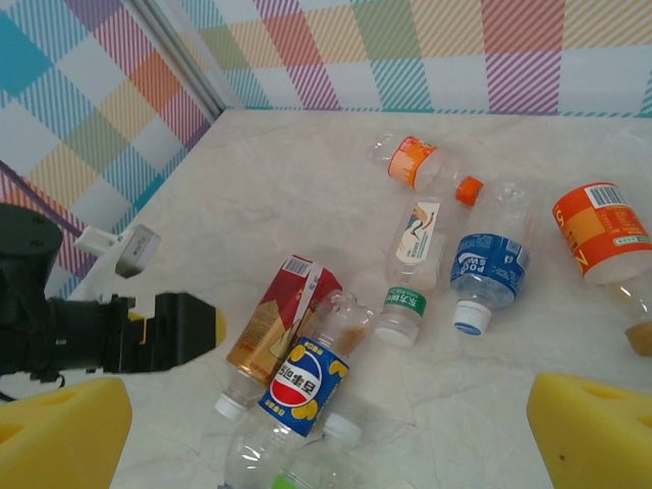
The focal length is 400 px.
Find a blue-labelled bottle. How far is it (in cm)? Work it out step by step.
Pixel: (492, 259)
Opposite edges: (459, 247), (527, 267)
Size in pixels = sqrt((527 - 459)^2 + (267 - 247)^2) = 71 px
Actual size: about 6.3 cm
Distance = focal length * actual size / size in pixels = 400 * 6.3 / 71 = 35.5 cm
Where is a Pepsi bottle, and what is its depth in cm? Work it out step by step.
Pixel: (336, 336)
Opposite edges: (272, 382), (319, 412)
Size in pixels = sqrt((319 - 272)^2 + (412 - 382)^2) = 56 px
Actual size: about 5.2 cm
Distance = focal length * actual size / size in pixels = 400 * 5.2 / 56 = 37.1 cm
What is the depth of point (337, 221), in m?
0.550
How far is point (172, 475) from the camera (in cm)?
42.3
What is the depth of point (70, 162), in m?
0.708
